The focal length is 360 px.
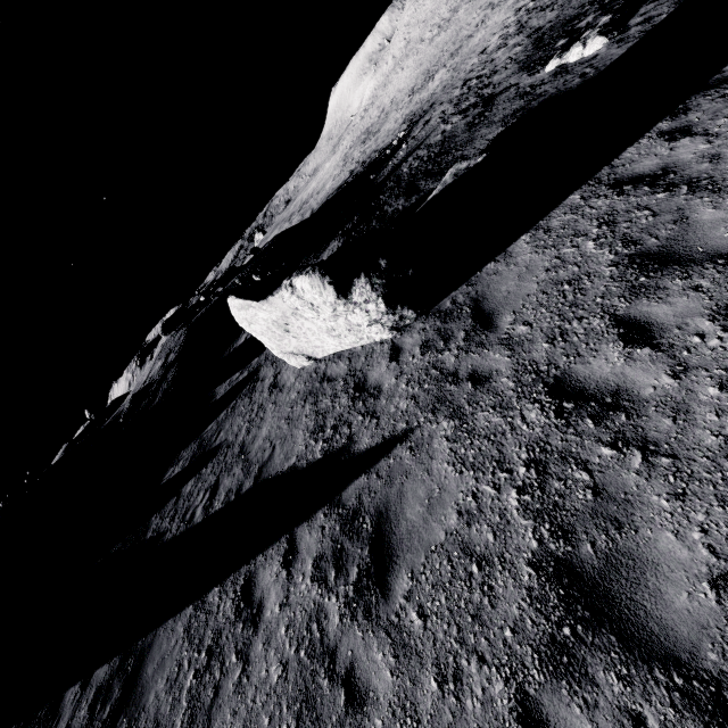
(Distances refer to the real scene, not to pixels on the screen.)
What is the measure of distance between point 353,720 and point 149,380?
21928 millimetres

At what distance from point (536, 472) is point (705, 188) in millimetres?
4463

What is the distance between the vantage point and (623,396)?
3926 millimetres

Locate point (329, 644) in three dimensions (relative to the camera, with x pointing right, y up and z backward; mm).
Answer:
(-427, -3451, -4480)

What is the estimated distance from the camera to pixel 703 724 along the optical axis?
2.35m

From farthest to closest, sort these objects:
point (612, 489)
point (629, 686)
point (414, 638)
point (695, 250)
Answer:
point (695, 250)
point (414, 638)
point (612, 489)
point (629, 686)

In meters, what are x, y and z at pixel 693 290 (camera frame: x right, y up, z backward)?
(3.71, 0.83, -4.11)

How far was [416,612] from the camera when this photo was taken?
400cm

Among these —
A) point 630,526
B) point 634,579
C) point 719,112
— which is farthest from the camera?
point 719,112

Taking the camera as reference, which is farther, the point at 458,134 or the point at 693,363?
the point at 458,134

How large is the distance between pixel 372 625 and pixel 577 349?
13.8ft

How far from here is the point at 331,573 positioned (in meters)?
5.12

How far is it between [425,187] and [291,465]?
11.4 m

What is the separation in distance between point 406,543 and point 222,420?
9142 mm

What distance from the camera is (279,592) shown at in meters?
5.59

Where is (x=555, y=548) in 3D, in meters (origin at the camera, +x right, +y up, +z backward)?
(1.84, -1.77, -3.49)

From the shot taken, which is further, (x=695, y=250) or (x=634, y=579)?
(x=695, y=250)

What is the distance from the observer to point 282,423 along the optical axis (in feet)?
29.6

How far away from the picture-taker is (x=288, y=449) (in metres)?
8.05

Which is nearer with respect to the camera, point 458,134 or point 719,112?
point 719,112

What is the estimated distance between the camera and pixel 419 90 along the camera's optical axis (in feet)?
128

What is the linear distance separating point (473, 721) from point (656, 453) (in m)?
2.88

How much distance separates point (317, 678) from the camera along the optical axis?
4.31m
